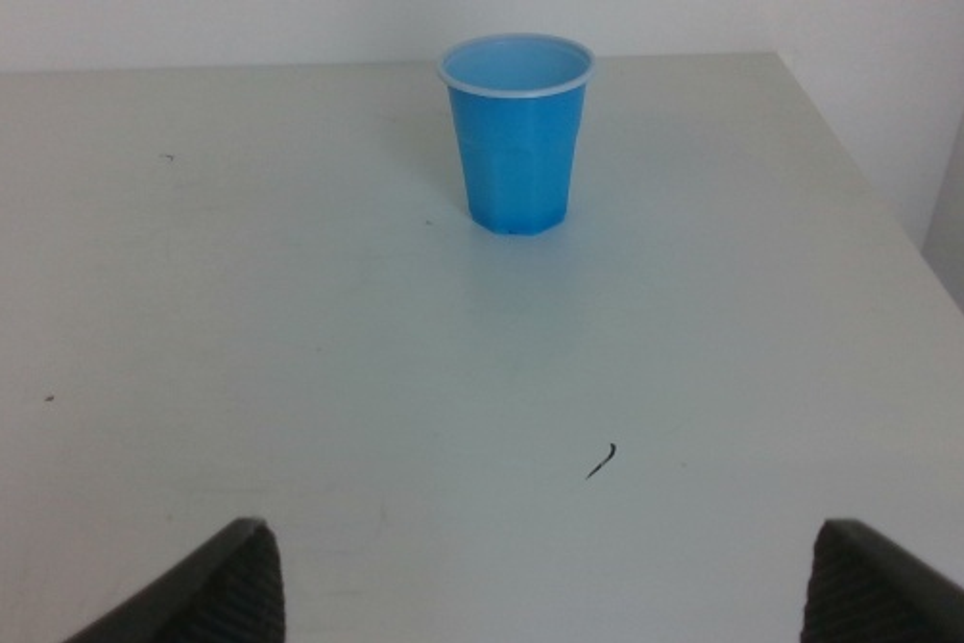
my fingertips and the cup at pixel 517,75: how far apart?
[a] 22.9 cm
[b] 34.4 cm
[b]
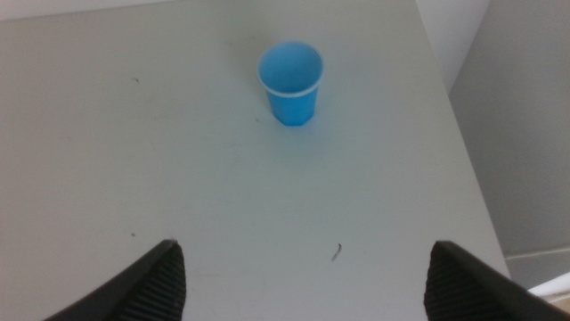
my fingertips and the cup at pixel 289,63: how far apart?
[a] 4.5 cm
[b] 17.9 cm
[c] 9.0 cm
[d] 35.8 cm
[d]
